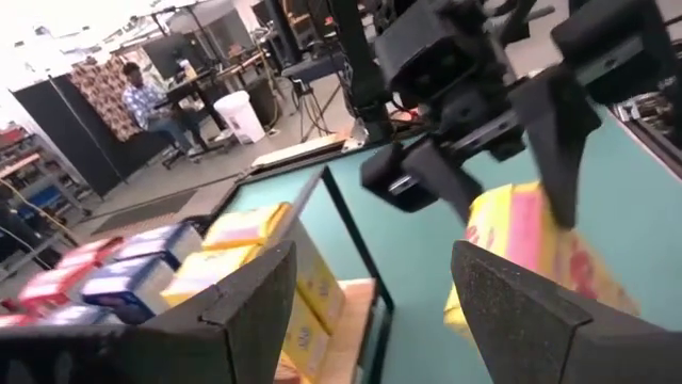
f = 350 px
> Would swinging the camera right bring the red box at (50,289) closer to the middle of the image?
no
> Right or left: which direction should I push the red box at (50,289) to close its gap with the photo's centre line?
right
